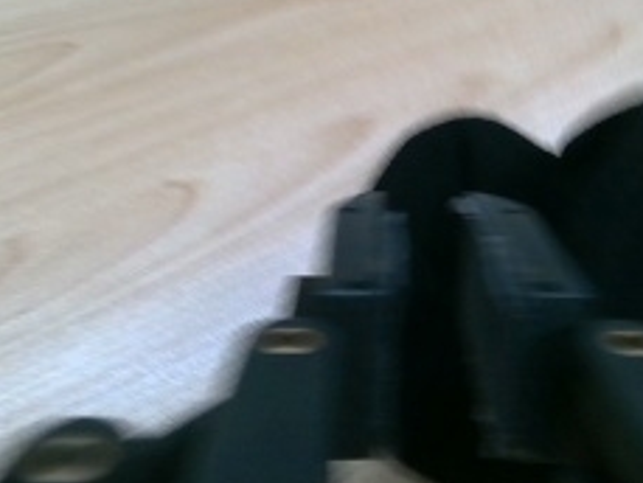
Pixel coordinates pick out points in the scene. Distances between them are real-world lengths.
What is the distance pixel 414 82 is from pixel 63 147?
9.6cm

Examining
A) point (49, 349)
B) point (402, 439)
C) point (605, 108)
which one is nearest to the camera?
point (402, 439)

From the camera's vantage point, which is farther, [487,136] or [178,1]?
[178,1]

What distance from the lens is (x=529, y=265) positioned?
3.25 inches

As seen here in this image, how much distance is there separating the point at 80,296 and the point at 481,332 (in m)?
0.10

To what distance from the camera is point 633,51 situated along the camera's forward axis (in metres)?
0.17

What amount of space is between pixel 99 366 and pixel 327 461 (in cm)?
9.3

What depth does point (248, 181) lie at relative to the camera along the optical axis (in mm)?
155

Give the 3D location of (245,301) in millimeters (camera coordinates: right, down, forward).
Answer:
(-17, 14, 140)

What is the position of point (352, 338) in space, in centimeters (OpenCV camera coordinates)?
(0.4, 1.2, 7.8)

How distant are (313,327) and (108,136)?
0.365ft

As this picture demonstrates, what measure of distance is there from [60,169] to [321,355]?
0.12 metres

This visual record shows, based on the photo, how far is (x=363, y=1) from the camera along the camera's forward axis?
0.601ft

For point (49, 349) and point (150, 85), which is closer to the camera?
point (49, 349)

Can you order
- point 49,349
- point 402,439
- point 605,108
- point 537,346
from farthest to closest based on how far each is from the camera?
point 605,108 → point 49,349 → point 402,439 → point 537,346

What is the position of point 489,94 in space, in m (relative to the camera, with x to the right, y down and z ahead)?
(0.047, -0.041, 0.164)

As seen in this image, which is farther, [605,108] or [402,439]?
[605,108]

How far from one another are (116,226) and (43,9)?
8.4 centimetres

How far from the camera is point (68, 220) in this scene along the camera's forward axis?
152 millimetres

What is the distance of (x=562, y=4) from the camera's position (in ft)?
0.59

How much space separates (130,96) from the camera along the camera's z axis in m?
0.17

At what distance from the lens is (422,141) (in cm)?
14.6

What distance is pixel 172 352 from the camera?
5.32 inches
